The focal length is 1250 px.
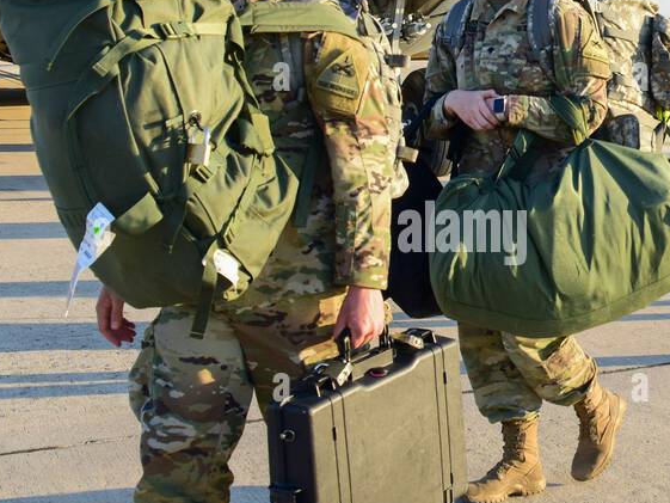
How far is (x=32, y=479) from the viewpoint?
4283 millimetres

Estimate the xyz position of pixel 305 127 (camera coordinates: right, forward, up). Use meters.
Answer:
(-0.07, 3.02, 0.30)

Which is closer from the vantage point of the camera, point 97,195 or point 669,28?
point 97,195

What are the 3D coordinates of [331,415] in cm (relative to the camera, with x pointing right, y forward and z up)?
(-1, 280, -37)

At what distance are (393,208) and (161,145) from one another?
1.12 metres

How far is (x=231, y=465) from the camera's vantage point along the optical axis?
436cm

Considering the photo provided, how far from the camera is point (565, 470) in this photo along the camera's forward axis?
425 cm

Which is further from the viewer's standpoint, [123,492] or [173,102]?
[123,492]

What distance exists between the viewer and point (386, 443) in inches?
117

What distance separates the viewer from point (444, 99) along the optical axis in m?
3.97

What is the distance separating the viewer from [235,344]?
3013mm

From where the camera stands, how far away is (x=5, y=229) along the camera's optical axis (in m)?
8.61

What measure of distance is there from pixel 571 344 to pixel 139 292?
1691 mm

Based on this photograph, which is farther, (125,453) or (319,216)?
(125,453)

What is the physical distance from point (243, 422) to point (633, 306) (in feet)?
3.80

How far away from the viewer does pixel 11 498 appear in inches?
163

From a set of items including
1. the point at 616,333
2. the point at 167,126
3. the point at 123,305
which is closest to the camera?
the point at 167,126

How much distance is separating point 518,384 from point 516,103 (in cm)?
91

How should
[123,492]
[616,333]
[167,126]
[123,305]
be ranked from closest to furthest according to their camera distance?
1. [167,126]
2. [123,305]
3. [123,492]
4. [616,333]

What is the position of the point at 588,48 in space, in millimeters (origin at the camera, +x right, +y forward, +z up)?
(790, 3857, 635)

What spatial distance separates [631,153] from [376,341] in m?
0.98

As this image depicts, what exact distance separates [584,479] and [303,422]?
1679 millimetres

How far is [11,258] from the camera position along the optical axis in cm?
772
